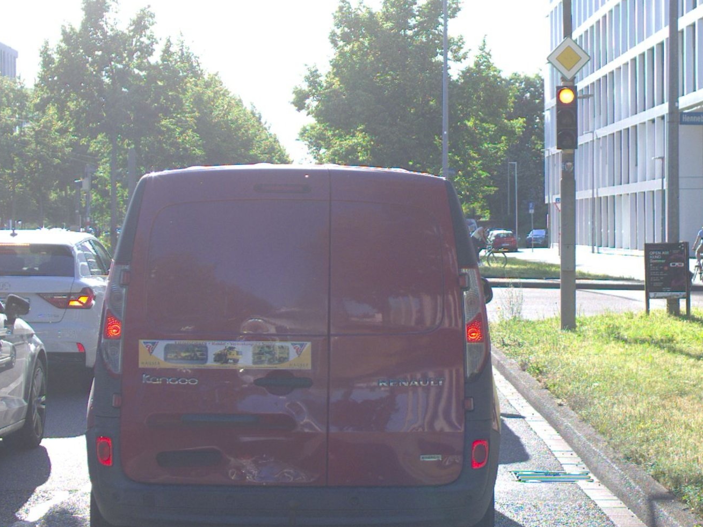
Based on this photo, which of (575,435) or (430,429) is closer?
(430,429)

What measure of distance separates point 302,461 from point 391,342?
1.96 feet

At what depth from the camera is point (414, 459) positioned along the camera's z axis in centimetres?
751

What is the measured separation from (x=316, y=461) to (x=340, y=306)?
63 centimetres

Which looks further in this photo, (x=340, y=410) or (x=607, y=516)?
(x=607, y=516)

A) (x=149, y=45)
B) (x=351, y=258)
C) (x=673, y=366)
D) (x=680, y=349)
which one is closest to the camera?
(x=351, y=258)

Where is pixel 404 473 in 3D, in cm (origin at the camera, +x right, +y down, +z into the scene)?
(22, 85, 751)

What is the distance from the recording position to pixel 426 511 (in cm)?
743

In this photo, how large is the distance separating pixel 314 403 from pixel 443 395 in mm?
525

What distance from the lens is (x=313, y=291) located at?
24.6ft

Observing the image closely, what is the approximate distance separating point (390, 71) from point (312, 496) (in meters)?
59.2

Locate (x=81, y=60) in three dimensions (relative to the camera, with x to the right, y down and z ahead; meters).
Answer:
(-9.88, -7.39, 67.56)

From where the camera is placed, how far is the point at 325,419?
7.45 meters

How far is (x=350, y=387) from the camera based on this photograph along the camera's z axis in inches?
294

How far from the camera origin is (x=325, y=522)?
24.4 feet

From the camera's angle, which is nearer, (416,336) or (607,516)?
(416,336)

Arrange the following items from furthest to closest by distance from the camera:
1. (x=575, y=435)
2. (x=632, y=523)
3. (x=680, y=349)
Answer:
(x=680, y=349) > (x=575, y=435) > (x=632, y=523)

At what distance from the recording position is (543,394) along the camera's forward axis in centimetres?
1613

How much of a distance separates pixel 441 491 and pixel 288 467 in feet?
2.07

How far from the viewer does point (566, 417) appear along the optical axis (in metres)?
14.2

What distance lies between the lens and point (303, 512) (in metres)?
7.30

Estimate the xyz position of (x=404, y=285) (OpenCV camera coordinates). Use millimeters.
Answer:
(215, 88, 7504)

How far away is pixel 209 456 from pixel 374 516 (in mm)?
740
